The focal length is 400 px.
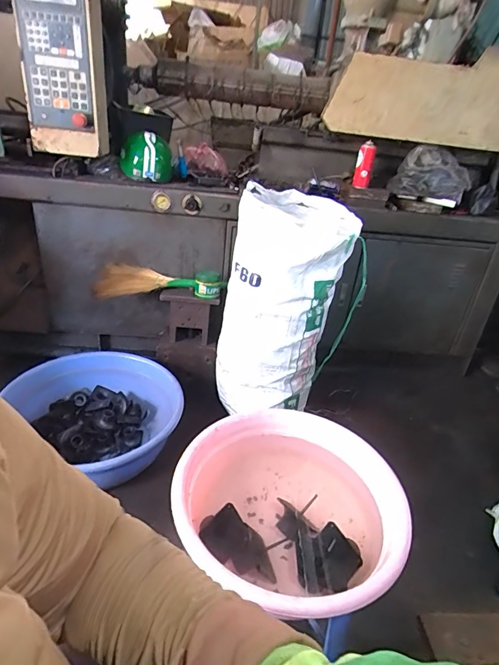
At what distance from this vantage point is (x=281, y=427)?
950 millimetres

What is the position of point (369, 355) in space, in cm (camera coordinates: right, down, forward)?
(61.0, 11.9, 205.7)

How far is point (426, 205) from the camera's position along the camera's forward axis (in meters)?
1.888

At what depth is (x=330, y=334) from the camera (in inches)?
81.48

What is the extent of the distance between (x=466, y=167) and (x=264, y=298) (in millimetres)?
1413

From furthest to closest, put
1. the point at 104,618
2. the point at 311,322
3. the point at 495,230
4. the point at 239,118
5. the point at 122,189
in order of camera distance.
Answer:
the point at 239,118, the point at 495,230, the point at 122,189, the point at 311,322, the point at 104,618

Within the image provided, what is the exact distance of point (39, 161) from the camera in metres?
1.682

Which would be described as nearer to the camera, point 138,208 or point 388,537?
point 388,537

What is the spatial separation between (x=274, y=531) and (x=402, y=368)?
1498mm

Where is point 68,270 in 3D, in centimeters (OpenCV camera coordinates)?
(-80.4, -27.8, 179.7)

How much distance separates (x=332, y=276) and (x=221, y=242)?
0.559 meters

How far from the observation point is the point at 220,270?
5.912ft

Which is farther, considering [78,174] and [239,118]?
[239,118]

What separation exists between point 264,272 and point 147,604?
1.183 m

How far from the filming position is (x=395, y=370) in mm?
2078

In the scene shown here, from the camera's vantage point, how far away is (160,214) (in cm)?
172.2

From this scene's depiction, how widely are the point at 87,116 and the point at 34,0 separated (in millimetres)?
352

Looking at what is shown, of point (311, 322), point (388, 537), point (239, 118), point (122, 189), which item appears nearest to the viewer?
point (388, 537)

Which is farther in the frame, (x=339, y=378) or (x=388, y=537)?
(x=339, y=378)

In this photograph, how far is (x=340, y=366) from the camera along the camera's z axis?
2096mm

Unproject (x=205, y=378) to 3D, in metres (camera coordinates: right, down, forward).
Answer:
(-0.190, 0.199, 1.738)

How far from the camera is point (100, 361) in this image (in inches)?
69.14

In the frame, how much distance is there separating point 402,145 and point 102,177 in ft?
4.369
